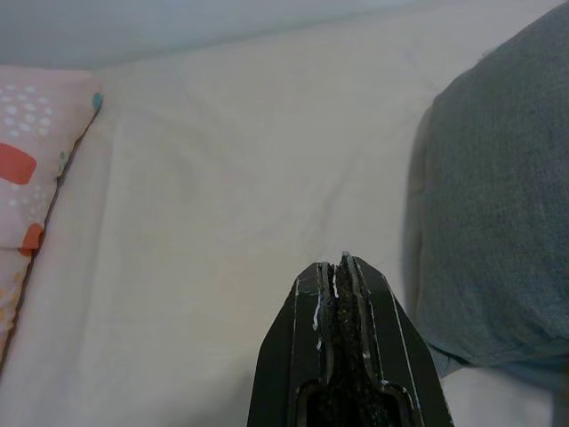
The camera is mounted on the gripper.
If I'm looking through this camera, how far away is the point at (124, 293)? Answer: Roughly 17.2 inches.
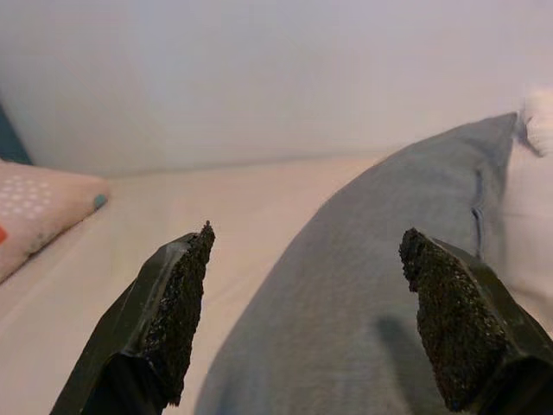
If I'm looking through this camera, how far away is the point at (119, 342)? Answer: Roughly 2.7 inches.
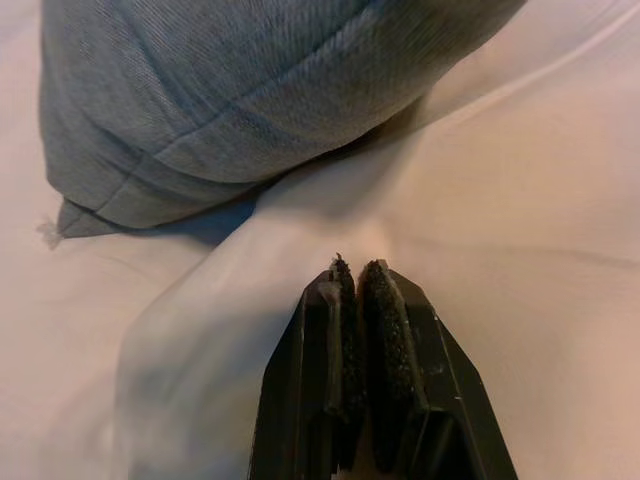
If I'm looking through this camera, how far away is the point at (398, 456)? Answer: Roughly 2.8 inches.
